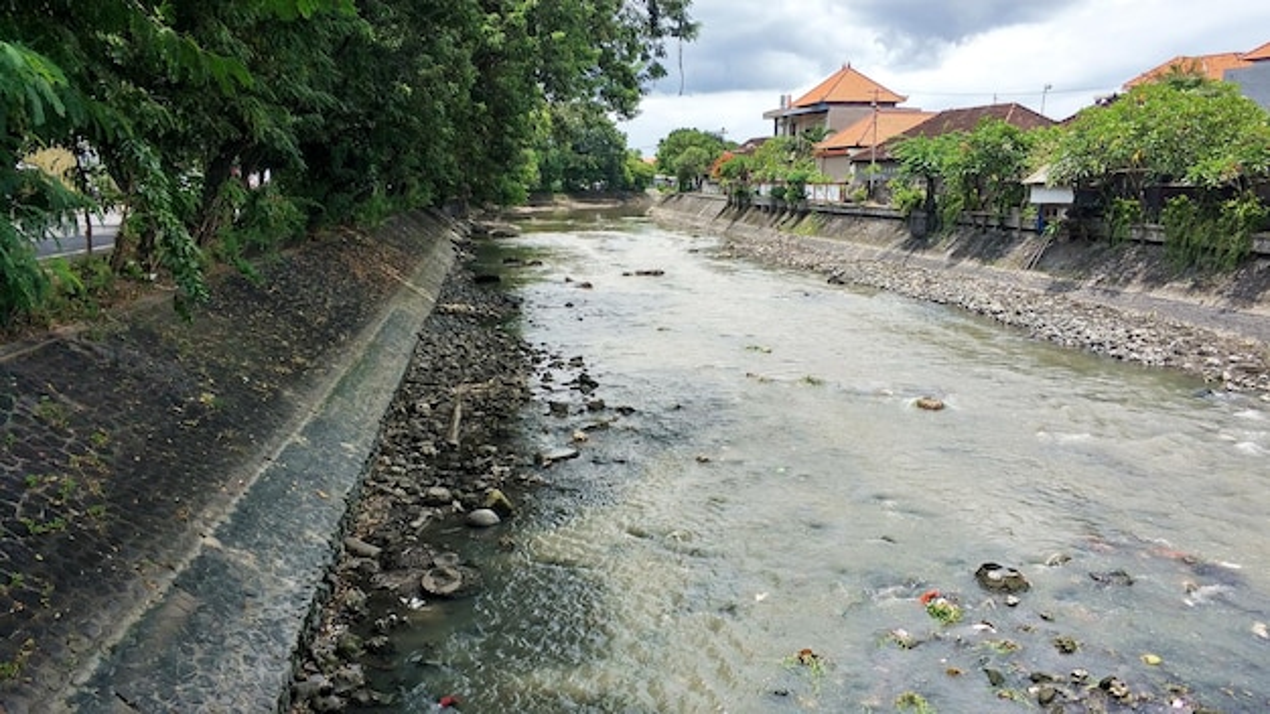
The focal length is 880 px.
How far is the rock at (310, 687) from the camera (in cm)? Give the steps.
Edges: (294, 692), (330, 681)
Physical span ≈ 28.5 cm
Span in the image = sqrt((330 - 294)^2 + (692 - 681)^2) = 38 px
Distance from the camera = focal length * physical span / span in the image = 880 * 28.5 / 38 = 660.0 cm
